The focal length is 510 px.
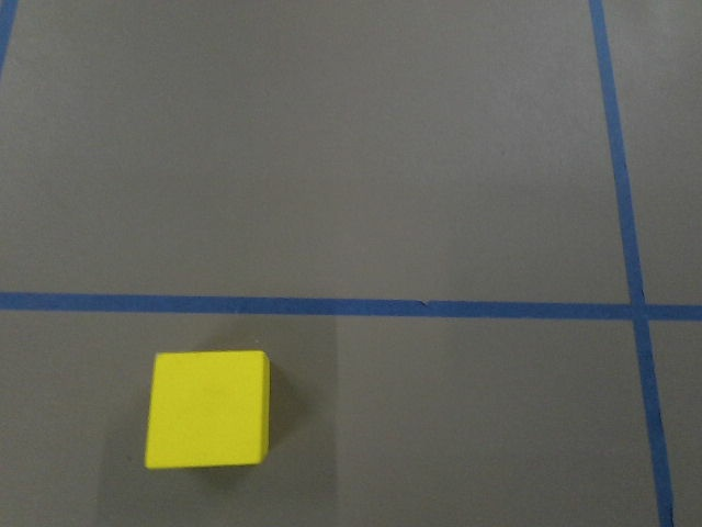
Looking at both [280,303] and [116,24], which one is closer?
[280,303]

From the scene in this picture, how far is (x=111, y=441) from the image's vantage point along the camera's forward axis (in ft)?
0.88

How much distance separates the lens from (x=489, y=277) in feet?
1.01

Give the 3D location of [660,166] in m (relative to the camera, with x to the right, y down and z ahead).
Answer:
(0.207, -0.066, 0.339)

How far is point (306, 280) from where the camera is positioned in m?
0.30

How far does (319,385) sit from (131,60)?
0.24 metres

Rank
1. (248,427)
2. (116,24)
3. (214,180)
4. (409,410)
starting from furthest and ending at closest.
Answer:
(116,24) > (214,180) > (409,410) > (248,427)

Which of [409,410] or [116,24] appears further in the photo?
[116,24]

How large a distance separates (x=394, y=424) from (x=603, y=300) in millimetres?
150

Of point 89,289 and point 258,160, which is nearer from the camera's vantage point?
point 89,289

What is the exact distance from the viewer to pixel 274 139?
1.051ft

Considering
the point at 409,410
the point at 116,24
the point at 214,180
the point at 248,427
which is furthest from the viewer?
the point at 116,24

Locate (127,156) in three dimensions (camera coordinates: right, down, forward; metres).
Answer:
(-0.136, -0.066, 0.310)

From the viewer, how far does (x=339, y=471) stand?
0.27 metres

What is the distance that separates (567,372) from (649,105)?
19.7 centimetres

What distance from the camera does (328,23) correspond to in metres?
0.35

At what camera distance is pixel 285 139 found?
1.053ft

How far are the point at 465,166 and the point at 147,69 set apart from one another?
21.3 centimetres

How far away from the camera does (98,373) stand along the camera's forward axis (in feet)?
0.91

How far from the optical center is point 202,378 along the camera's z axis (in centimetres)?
23.4

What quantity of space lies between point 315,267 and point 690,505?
9.91 inches

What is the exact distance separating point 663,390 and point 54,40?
43.6 centimetres

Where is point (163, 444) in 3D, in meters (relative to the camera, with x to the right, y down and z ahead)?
(-0.082, 0.079, 0.224)
